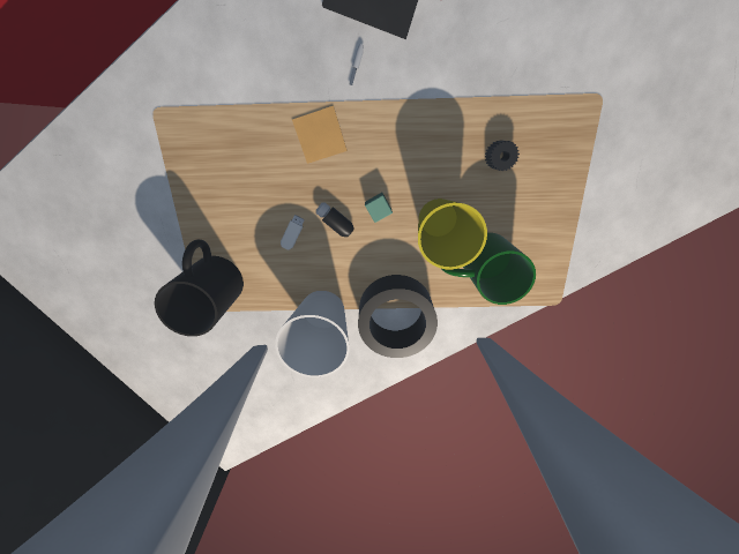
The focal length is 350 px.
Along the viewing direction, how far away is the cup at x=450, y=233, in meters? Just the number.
0.454

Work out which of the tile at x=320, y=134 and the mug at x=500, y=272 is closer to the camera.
tile

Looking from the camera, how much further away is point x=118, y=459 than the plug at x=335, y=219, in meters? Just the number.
0.070

